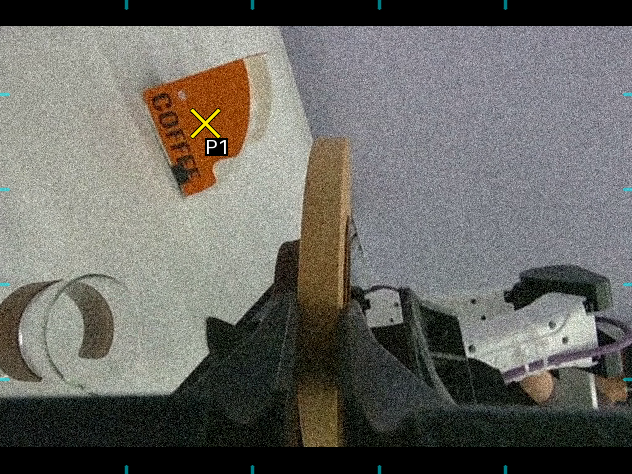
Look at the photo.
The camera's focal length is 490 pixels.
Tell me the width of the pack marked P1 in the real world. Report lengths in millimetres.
130
